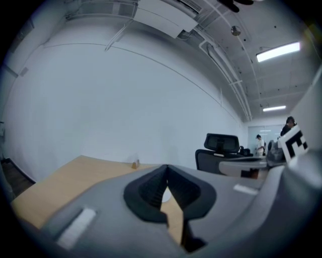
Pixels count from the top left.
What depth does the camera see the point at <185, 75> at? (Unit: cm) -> About 113.8 centimetres
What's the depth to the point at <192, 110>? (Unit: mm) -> About 1148 millimetres
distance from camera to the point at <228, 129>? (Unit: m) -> About 1.778 metres
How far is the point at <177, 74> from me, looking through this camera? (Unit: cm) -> About 106.8 centimetres
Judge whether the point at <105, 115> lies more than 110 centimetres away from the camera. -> No
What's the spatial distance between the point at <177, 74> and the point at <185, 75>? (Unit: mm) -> About 183 millimetres
